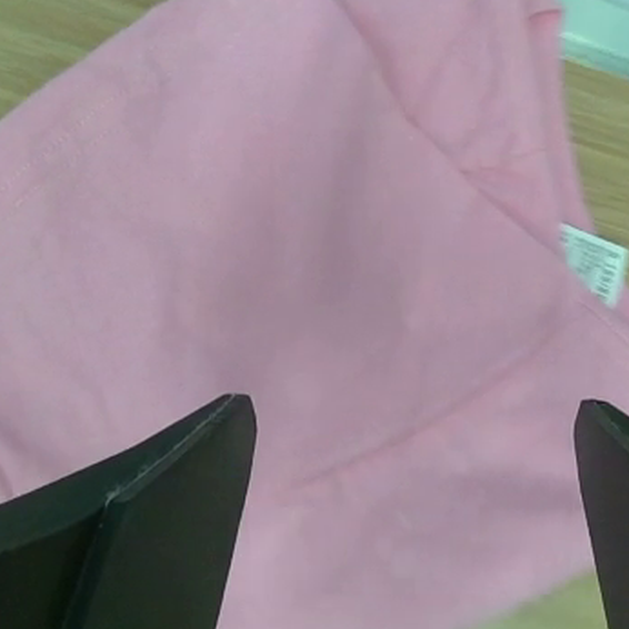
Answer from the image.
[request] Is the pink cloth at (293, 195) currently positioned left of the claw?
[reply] Yes
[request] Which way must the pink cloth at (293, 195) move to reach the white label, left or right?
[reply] right
